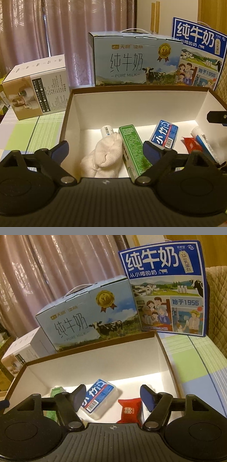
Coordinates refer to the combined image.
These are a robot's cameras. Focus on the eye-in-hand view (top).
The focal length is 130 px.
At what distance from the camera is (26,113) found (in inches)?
12.42

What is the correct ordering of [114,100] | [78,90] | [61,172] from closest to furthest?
[61,172], [78,90], [114,100]

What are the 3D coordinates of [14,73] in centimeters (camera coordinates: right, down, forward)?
(-26.9, -10.9, 27.0)

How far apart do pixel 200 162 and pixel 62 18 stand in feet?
4.309

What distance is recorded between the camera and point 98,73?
0.321m

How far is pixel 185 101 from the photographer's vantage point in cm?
28.9

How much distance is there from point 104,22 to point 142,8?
1.196 ft

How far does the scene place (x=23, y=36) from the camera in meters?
0.870

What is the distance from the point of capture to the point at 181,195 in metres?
0.046

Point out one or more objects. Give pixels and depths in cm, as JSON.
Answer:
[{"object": "checked tablecloth", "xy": [27, 132], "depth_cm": 29.0}]

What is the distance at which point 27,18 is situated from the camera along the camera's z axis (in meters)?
0.762

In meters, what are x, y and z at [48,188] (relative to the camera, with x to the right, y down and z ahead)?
(-0.030, 0.036, 0.049)

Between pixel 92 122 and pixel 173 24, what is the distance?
1.348 feet

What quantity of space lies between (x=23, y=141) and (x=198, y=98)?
1.533 feet

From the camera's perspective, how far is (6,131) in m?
0.281

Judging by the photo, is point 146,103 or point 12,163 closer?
point 12,163

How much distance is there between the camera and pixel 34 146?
0.264m
